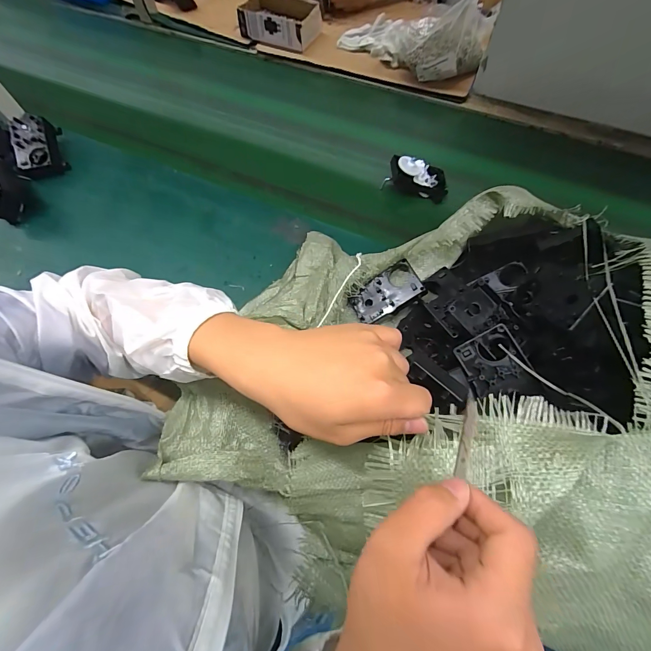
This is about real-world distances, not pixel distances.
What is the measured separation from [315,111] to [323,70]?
0.154 metres

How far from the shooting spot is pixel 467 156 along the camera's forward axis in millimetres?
644

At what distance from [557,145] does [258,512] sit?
33.69 inches

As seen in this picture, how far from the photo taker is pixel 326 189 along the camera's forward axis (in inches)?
24.44

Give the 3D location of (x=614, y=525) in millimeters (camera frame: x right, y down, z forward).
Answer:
(204, 142, 236)

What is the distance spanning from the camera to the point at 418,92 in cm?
72.0

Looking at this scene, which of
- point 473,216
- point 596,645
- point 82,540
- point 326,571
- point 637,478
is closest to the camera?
point 82,540

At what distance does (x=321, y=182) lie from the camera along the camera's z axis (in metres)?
0.629

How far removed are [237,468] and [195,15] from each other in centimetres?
115.2

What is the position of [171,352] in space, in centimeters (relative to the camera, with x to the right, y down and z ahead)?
(-12.7, 2.2, 27.3)

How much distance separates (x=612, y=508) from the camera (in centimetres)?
23.8

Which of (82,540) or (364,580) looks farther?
(82,540)

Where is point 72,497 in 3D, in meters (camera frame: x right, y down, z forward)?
(-0.174, 0.119, 0.229)

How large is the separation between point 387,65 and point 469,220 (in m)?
0.569

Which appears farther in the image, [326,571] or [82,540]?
[326,571]

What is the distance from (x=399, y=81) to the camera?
2.436ft

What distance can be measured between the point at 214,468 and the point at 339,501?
0.126 m

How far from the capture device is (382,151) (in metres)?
0.644

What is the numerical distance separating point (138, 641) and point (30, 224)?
0.728m

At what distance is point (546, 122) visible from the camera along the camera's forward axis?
68.2cm

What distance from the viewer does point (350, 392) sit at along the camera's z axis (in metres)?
0.212

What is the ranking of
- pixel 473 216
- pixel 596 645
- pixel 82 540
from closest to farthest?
1. pixel 82 540
2. pixel 596 645
3. pixel 473 216

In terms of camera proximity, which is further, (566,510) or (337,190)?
(337,190)
